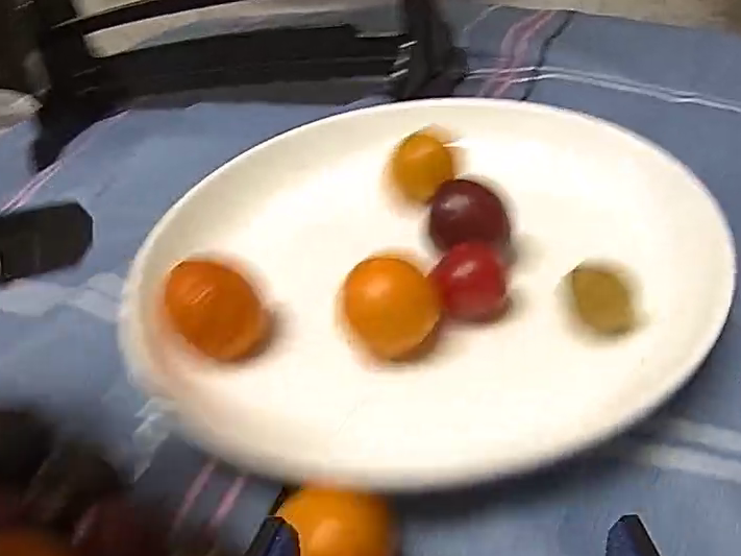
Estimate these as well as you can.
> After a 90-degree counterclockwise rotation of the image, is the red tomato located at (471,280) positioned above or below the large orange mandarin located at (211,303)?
Above.
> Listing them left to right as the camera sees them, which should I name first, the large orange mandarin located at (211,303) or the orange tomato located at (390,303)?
The large orange mandarin.
